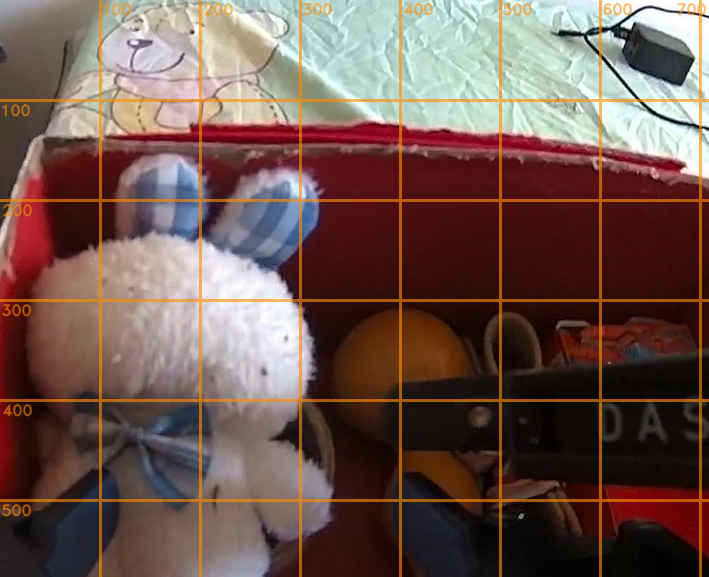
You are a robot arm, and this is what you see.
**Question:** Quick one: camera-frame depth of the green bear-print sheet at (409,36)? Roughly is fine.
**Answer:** The green bear-print sheet at (409,36) is at a depth of 504 mm.

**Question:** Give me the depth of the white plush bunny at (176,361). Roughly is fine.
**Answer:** From where the picture was taken, the white plush bunny at (176,361) is about 148 mm away.

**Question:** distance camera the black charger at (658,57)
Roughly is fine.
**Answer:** The range from the camera to the black charger at (658,57) is 531 mm.

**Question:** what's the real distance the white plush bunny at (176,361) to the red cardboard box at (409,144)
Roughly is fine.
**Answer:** The Euclidean distance from the white plush bunny at (176,361) to the red cardboard box at (409,144) measures 105 mm.

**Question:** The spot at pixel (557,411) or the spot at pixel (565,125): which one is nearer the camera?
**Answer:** In this photo, of the spot at pixel (557,411) and the spot at pixel (565,125), the one closer to the camera is the spot at pixel (557,411).

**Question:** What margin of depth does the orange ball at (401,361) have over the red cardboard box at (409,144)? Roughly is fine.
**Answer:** Taking the red cardboard box at (409,144) as the reference, the orange ball at (401,361) is farther away by 35 mm.

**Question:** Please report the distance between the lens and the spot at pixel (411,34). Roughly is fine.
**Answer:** The photo places the spot at pixel (411,34) at a depth of 506 mm.

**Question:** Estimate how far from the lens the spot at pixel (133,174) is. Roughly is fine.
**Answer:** Seen from the camera, the spot at pixel (133,174) lies at a depth of 178 mm.

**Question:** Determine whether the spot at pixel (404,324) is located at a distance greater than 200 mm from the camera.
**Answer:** yes

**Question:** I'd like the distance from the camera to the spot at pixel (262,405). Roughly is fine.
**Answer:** Looking through the camera, the spot at pixel (262,405) is about 161 mm away.

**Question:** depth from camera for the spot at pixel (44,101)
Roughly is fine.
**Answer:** From the viewpoint of this photo, the spot at pixel (44,101) is 611 mm away.

